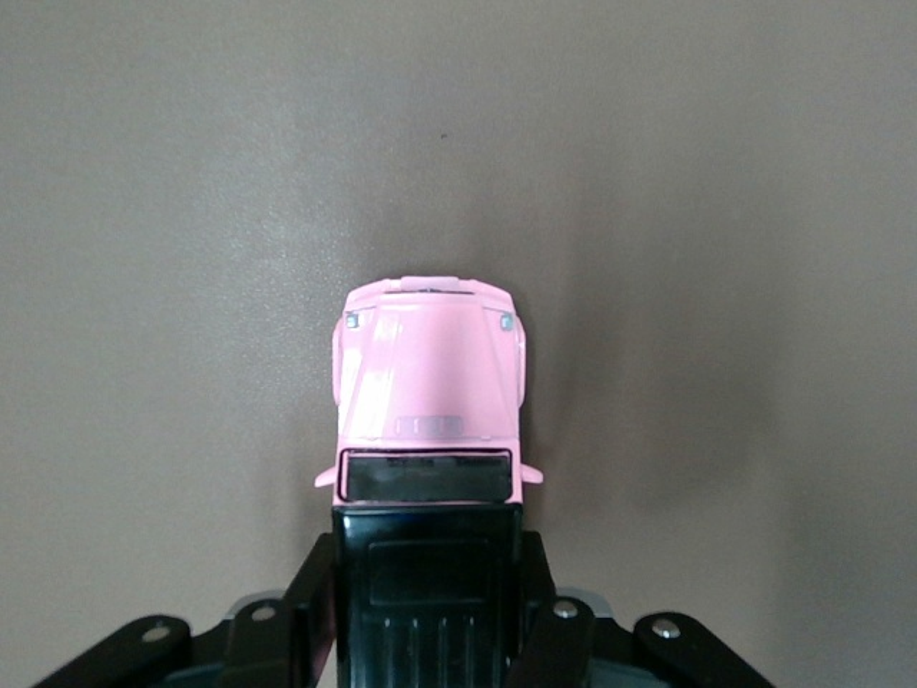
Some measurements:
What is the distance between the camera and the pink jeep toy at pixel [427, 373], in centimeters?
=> approx. 13.2 cm
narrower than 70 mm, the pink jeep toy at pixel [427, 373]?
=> yes
